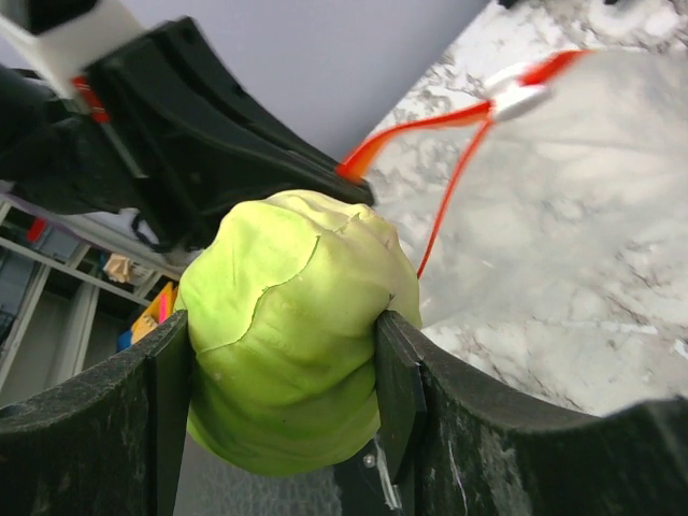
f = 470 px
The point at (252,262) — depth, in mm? 132 millimetres, roughly.
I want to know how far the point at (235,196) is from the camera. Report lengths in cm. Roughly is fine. It's roughly 22 centimetres from the lens.
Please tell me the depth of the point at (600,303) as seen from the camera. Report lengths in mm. Maybe 353 millimetres.
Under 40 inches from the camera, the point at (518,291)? yes
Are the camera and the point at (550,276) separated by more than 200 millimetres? yes
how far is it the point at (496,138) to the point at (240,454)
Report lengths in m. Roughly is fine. It comes to 0.45 metres.
